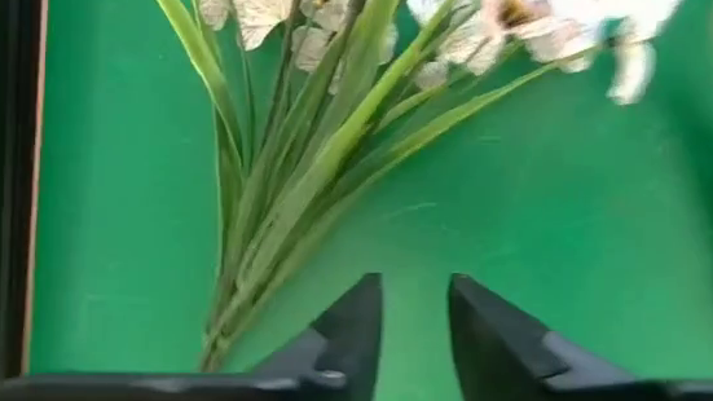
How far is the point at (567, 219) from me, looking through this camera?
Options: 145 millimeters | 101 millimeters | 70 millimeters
145 millimeters

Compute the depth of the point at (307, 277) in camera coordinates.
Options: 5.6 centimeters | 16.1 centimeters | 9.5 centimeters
16.1 centimeters

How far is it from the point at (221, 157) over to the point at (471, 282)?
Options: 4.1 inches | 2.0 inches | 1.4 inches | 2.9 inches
4.1 inches

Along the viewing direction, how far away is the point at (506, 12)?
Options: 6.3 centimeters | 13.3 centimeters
13.3 centimeters

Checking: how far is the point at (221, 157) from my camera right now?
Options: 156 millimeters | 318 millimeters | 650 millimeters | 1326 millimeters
156 millimeters

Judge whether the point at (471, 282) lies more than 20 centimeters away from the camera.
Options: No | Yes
No

